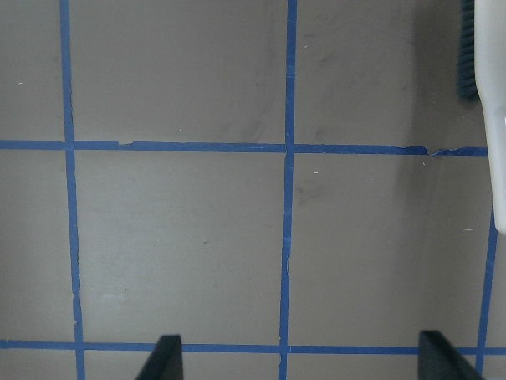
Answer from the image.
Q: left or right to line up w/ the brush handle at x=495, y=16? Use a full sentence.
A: Measured against the claw, the brush handle at x=495, y=16 lies right.
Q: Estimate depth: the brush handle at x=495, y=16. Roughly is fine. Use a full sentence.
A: In this image, the depth of the brush handle at x=495, y=16 is roughly 36cm.
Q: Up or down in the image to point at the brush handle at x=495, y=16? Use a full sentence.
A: For pointing at the brush handle at x=495, y=16, the required shift in the wrist image is up.
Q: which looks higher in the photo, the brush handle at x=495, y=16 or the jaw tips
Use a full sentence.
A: The brush handle at x=495, y=16 is higher in the photo.
